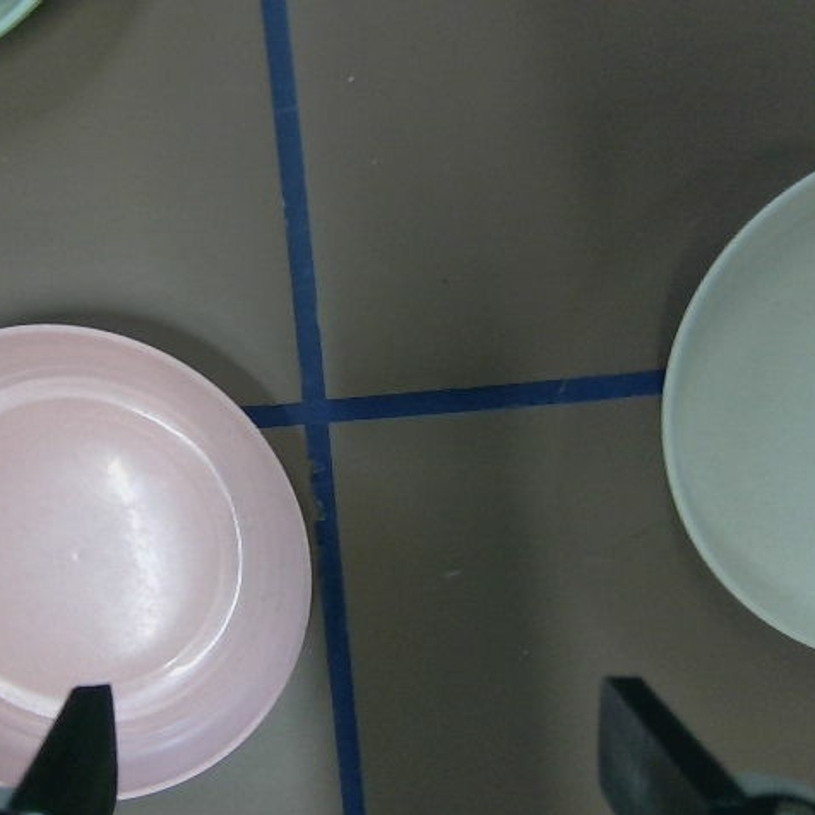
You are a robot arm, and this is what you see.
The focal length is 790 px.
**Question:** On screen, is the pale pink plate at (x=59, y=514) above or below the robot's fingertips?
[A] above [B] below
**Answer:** [A] above

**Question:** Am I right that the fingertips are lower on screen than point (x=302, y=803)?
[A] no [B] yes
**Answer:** [A] no

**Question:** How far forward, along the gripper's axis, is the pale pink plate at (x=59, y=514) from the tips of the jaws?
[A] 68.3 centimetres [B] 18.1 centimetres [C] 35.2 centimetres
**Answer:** [B] 18.1 centimetres

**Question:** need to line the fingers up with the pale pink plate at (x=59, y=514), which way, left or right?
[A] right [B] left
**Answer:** [B] left

